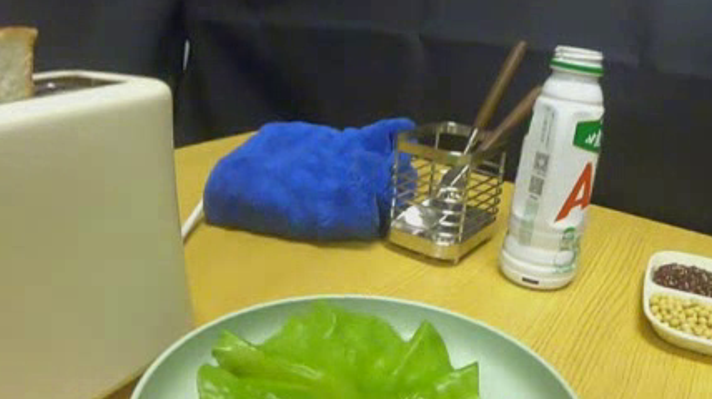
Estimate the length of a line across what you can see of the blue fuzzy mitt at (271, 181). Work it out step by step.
Actual span ≈ 15.9 cm
Opposite edges: (206, 184), (389, 178)
Span in pixels = √((389 - 206)² + (184 - 178)²) = 183 px
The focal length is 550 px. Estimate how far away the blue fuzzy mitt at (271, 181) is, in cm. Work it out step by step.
Distance = focal length × actual span / span in pixels = 550 × 15.9 / 183 = 47.8 cm
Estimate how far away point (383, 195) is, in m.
0.453
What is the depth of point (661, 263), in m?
0.463
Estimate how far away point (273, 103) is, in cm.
88.1
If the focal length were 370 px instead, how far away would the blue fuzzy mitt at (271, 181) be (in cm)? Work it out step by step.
Distance = focal length × actual span / span in pixels = 370 × 15.9 / 183 = 32.1 cm
